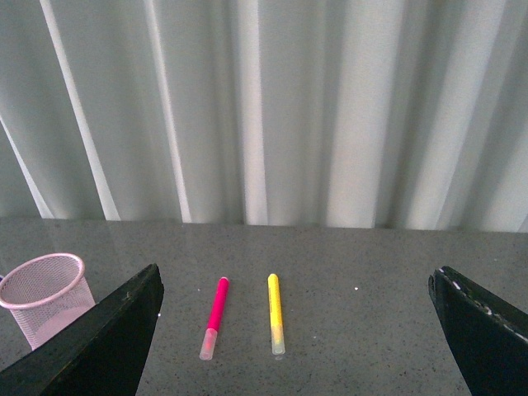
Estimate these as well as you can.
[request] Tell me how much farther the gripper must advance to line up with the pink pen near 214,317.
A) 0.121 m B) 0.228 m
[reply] B)
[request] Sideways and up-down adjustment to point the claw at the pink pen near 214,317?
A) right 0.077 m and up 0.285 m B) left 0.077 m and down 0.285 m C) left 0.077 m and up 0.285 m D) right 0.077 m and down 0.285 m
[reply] B)
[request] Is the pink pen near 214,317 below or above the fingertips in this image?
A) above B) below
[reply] B)
